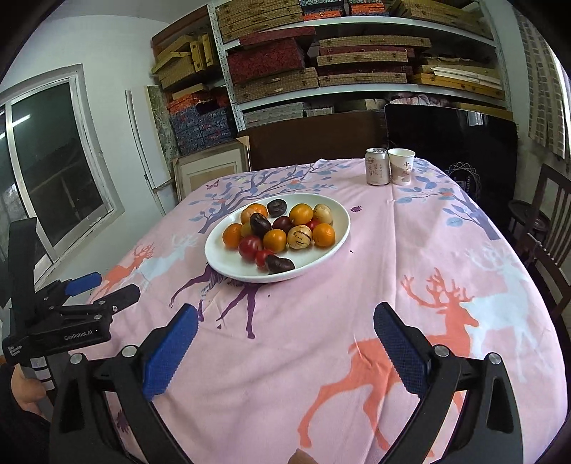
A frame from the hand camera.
<question>What's the distance between point (128, 246) and point (136, 297) in cm?</question>
<answer>138.3 centimetres.</answer>
<question>For this image, determine the depth of point (128, 246). Report lengths in cm.</question>
<answer>120.0 centimetres.</answer>
<question>For this image, is the camera closer to point (442, 116) or not, when compared with point (294, 102)?</question>
<answer>Yep.</answer>
<question>Please compute the straight-line distance between point (345, 364) and point (294, 102). Report lengths in cm.</question>
<answer>142.9 centimetres.</answer>
<question>I need the actual distance from point (269, 256) to point (230, 187), not the on-screen one. Report lengths in cm.</question>
<answer>47.5 centimetres.</answer>
